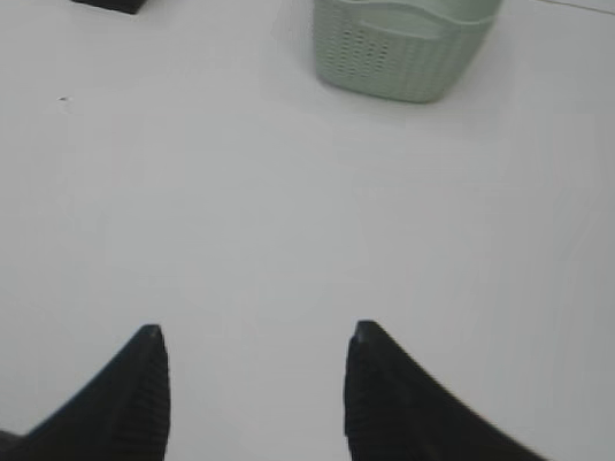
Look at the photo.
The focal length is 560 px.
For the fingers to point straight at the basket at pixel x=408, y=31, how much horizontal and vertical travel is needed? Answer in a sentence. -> Pointing the fingers straight at the basket at pixel x=408, y=31 calls for a shift of 0.128m right and 0.024m up.
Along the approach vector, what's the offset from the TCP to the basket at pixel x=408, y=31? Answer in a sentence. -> The approach-axis offset between the TCP and the basket at pixel x=408, y=31 is 0.369m.
